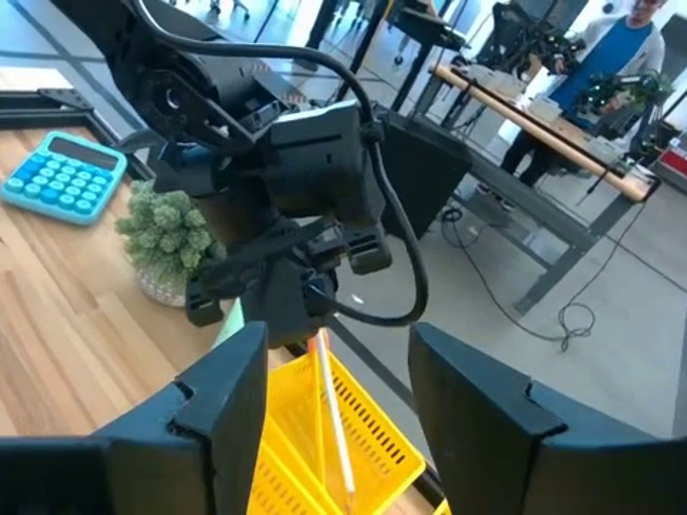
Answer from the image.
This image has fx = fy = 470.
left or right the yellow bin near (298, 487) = left
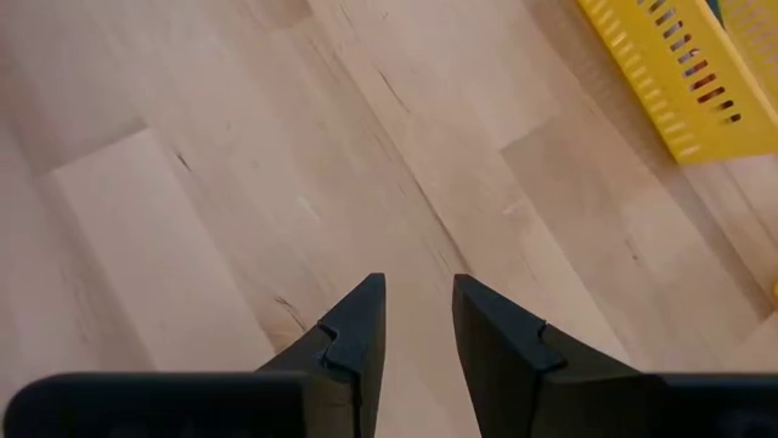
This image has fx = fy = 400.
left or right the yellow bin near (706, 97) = right
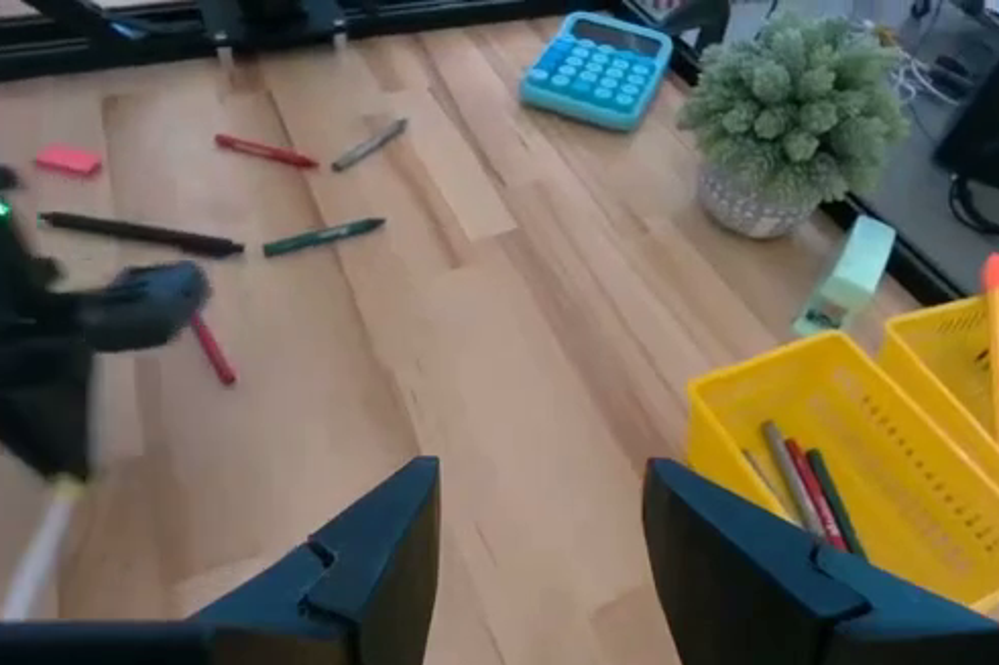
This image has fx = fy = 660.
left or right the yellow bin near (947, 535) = right
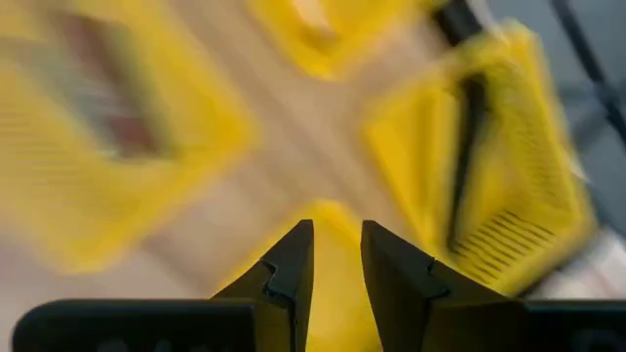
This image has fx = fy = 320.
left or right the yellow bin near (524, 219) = right
